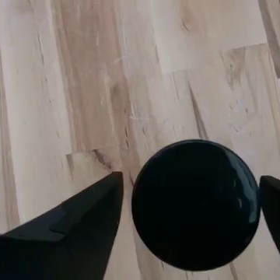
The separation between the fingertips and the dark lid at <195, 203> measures 2.5 centimeters.
